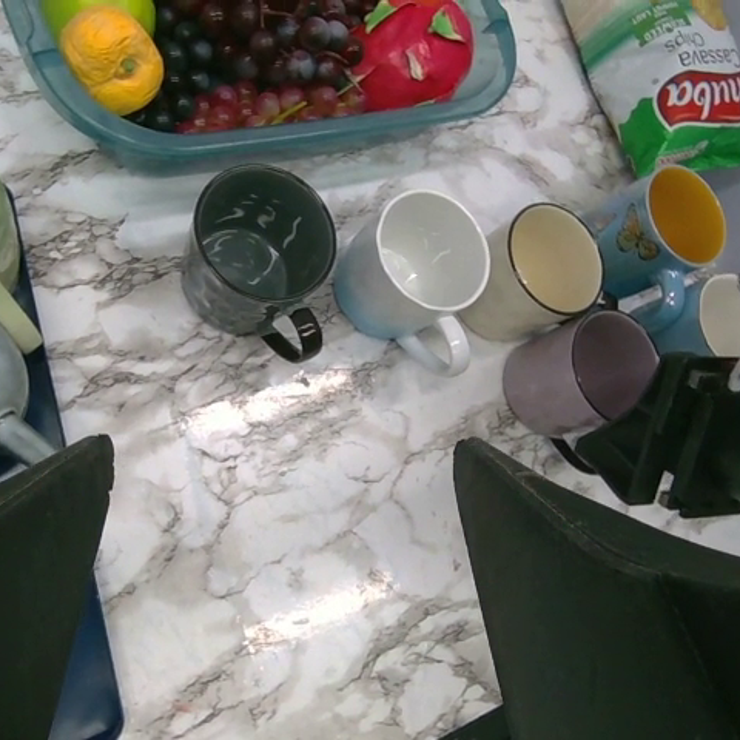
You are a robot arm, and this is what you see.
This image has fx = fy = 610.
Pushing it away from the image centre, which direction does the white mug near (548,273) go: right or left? right
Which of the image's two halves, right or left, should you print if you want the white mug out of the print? left
